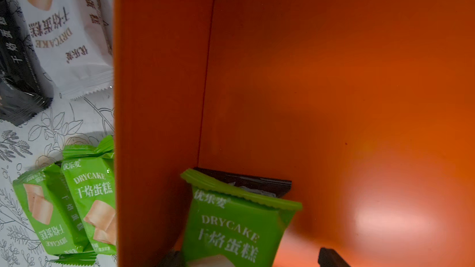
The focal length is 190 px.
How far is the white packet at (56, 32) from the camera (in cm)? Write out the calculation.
Physical span ≈ 4.3 cm
Opposite edges: (31, 40), (101, 18)
Span in the image = sqrt((101 - 31)^2 + (40 - 18)^2) = 73 px
Distance from the camera = focal length * physical span / span in the image = 190 * 4.3 / 73 = 11.2 cm
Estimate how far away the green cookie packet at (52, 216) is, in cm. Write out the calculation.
Physical span ≈ 6.5 cm
Opposite edges: (34, 170), (66, 253)
Span in the image = sqrt((66 - 34)^2 + (253 - 170)^2) = 89 px
Distance from the camera = focal length * physical span / span in the image = 190 * 6.5 / 89 = 13.9 cm
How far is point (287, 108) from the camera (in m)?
0.099
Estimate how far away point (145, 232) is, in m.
0.079
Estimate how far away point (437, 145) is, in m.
0.086
